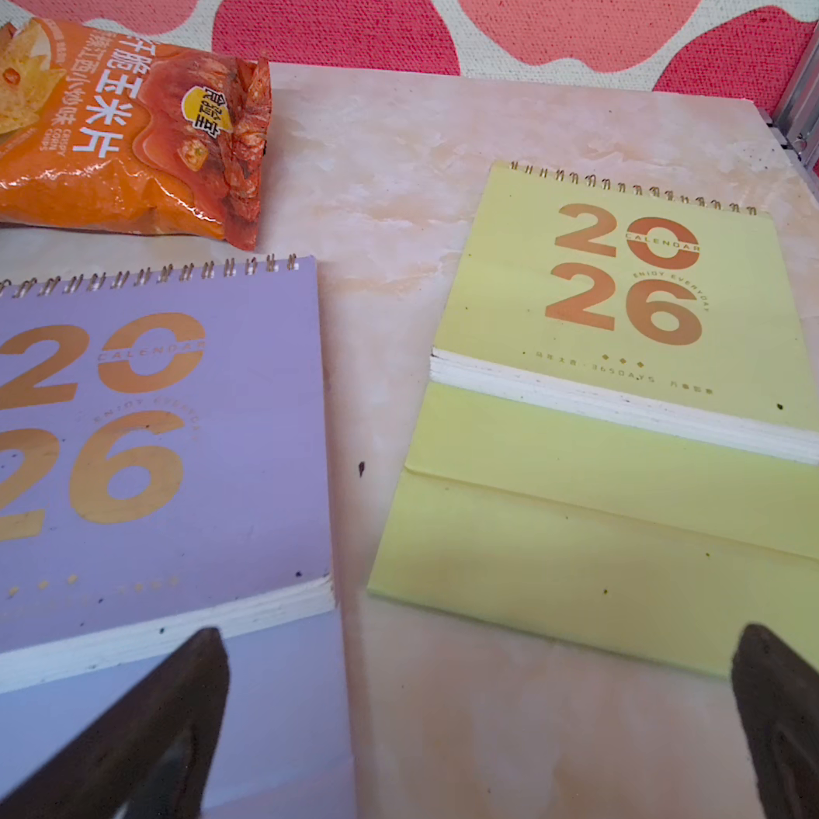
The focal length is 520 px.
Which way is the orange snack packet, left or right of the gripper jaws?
Left
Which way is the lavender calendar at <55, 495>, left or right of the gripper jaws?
Left
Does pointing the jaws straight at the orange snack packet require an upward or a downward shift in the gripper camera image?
Up
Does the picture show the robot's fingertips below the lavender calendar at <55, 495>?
Yes
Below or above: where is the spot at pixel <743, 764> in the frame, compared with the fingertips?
Below
